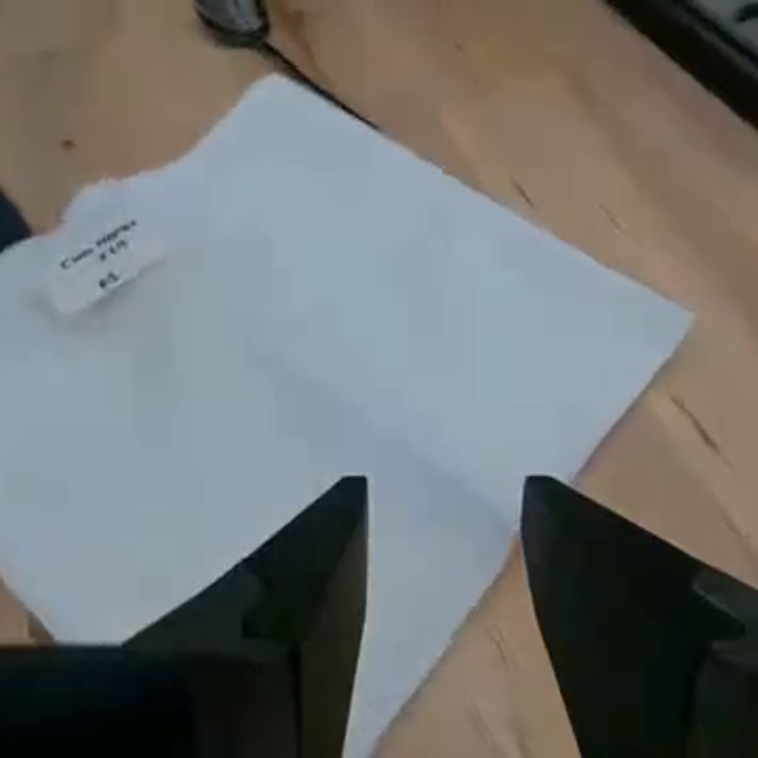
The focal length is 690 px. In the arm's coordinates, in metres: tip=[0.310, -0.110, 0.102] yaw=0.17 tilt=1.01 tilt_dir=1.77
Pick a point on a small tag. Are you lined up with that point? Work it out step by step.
Small tag: pixel (106, 257)
Going straight down, the gripper lands at: (435, 677)
Offset right in the image ≈ -0.136 m
Offset up in the image ≈ 0.172 m
Image right, in the arm's axes = (cos(yaw), sin(yaw)) = (cos(0.17), sin(0.17)) = (0.986, 0.169)
Image up, in the arm's axes = (-sin(yaw), cos(yaw)) = (-0.169, 0.986)
Move = offset right × image right + offset up × image up = -0.136 × (0.986, 0.169) + 0.172 × (-0.169, 0.986) = (-0.163, 0.147) m
New position = tip + move = (0.310, -0.110) + (-0.163, 0.147) = (0.147, 0.037) m
Distance to move = √((-0.163)² + 0.147²) = 0.219 m
Lined up (within 0.02 m)? 0.219 ≥ 0.02, so no
